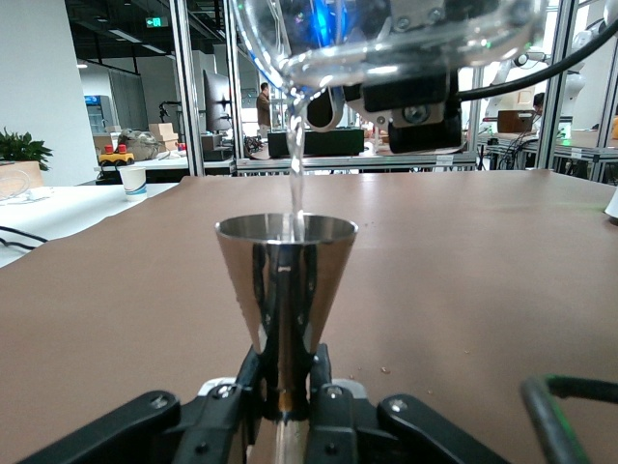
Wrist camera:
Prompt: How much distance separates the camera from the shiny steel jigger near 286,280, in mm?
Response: 102 millimeters

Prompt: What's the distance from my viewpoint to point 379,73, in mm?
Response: 152 millimeters

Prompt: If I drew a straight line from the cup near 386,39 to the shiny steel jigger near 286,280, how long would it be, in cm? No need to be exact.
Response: 10 centimeters

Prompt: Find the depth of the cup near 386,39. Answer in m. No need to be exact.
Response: 0.14 meters

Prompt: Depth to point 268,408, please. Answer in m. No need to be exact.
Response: 0.13 meters

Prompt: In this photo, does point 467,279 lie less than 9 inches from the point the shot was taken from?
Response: no

